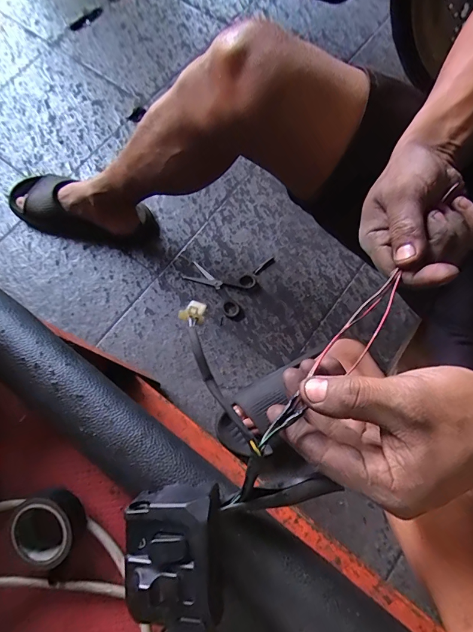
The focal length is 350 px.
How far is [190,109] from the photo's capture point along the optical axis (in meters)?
0.371

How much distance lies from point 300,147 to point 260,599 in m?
0.371

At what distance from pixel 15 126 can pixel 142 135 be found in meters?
0.514

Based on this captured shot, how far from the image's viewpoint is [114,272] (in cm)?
66.6

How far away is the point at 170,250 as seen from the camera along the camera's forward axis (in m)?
0.678

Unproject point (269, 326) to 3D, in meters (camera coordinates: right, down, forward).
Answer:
(0.059, 0.019, 0.634)

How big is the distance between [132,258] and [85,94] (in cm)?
43.8

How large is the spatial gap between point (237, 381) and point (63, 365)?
1.278 feet

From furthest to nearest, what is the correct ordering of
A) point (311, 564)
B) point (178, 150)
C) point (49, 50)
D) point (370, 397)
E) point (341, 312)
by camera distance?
point (49, 50), point (341, 312), point (178, 150), point (311, 564), point (370, 397)

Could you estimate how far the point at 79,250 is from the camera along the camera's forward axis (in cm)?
68.0

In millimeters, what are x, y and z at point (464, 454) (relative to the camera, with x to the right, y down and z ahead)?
(114, 69, 175)

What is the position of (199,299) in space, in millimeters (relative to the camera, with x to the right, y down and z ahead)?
(-70, -31, 649)

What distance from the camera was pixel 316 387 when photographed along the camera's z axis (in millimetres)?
205

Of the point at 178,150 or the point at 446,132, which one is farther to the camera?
the point at 178,150

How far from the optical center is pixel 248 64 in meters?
0.304

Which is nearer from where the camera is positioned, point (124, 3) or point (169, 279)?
point (169, 279)

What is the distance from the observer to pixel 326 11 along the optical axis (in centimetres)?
83.1

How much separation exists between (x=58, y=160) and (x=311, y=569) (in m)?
0.832

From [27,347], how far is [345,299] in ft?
1.748

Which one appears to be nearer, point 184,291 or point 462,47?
point 462,47

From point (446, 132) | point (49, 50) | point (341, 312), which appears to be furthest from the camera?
point (49, 50)

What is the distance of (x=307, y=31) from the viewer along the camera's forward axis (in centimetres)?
82.7

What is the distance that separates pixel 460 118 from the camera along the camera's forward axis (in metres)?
0.300
